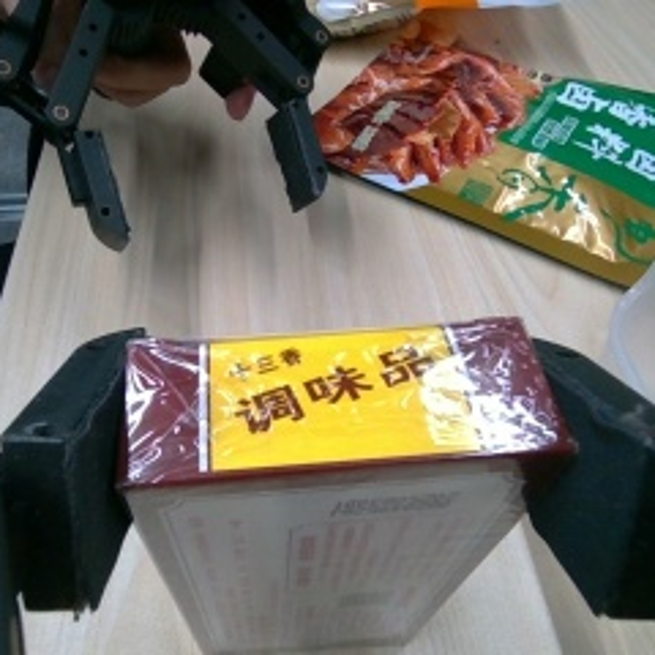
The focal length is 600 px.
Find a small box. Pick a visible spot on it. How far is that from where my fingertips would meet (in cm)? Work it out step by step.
Where the fingertips would meet: at (311, 362), depth ~ 11.2 cm
Small box: at (334, 454), depth ~ 6.4 cm
Forward = object depth - fingertip depth = 6.4 - 11.2 = -4.8 cm
Right of the fingertips ~ -0.1 cm
Down from the fingertips ~ 0.7 cm
Straight-line distance = sqrt(forward**2 + right**2 + down**2) = sqrt((-4.8)**2 + (-0.1)**2 + 0.7**2) = 4.9 cm
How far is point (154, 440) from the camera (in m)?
0.07
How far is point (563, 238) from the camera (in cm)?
26.9
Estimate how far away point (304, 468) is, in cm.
6.4
